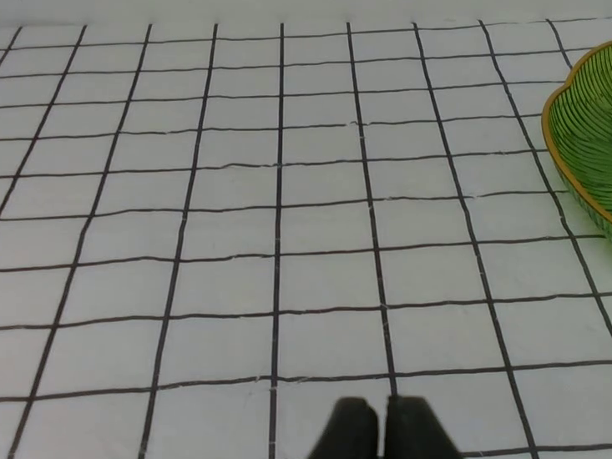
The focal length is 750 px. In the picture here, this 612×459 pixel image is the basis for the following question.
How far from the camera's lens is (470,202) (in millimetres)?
376

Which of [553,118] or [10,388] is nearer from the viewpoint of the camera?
[10,388]

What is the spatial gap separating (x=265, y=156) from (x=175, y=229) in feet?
0.240

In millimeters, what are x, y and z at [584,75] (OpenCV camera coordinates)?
(152, -84, 406)

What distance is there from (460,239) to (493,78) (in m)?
0.160

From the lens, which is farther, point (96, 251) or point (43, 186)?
point (43, 186)

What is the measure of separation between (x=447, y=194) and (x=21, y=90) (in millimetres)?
276

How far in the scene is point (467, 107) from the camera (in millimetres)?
445

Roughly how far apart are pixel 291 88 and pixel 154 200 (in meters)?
0.128

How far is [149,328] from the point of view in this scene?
1.057ft

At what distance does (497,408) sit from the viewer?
278 millimetres

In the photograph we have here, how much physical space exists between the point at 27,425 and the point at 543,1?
0.430m

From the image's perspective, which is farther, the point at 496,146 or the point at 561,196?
the point at 496,146

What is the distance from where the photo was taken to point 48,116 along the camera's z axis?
460 mm

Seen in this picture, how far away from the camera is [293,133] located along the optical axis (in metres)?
0.434

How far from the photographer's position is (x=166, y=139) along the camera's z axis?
43.5 centimetres

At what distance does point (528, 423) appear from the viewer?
272mm

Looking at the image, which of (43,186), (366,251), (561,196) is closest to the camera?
(366,251)

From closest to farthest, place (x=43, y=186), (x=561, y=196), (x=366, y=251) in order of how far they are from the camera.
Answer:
(x=366, y=251)
(x=561, y=196)
(x=43, y=186)

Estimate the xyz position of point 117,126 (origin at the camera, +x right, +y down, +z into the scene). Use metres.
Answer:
(-0.108, -0.059, 0.448)

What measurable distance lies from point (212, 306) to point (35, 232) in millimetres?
106

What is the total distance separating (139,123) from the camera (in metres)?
0.449

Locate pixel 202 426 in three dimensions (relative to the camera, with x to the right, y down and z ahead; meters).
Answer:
(-0.038, 0.073, 0.281)
